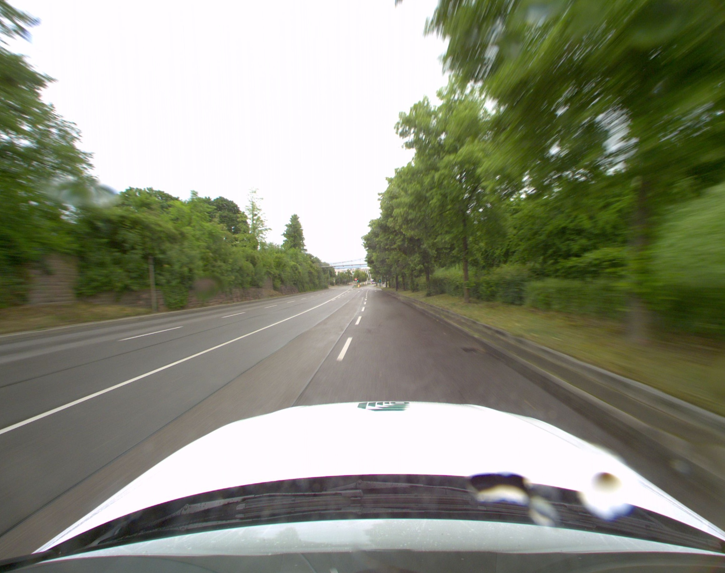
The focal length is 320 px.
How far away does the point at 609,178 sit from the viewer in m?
3.97

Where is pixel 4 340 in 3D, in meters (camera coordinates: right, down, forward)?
(-10.11, 1.51, 9.58)

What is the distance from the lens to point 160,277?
57.3 ft

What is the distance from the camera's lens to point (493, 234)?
1308 cm

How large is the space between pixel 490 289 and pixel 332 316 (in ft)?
24.2

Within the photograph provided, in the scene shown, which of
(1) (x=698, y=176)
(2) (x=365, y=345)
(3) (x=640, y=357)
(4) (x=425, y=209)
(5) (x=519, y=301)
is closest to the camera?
(3) (x=640, y=357)

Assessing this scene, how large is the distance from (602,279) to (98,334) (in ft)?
47.7

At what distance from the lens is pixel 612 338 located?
510cm

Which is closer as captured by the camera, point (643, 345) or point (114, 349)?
point (643, 345)

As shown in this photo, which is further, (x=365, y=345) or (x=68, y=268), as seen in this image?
(x=68, y=268)

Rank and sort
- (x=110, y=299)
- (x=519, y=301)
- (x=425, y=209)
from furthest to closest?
(x=110, y=299)
(x=425, y=209)
(x=519, y=301)

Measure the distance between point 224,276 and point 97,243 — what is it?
935 centimetres

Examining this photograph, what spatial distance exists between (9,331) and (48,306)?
3296 mm

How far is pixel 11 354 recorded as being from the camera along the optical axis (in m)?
7.98

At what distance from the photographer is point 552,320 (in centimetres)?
734

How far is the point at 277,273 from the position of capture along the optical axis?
135 feet

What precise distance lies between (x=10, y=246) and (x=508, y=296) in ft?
59.2

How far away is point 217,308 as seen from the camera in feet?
71.8

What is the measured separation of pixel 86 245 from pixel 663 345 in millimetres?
20718

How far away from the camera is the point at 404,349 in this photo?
7.18m

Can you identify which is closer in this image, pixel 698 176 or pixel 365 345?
pixel 698 176

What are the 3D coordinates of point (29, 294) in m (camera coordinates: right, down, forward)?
(-12.44, 0.30, 12.62)

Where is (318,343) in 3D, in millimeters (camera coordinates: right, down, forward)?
(-1120, 1460, 8284)
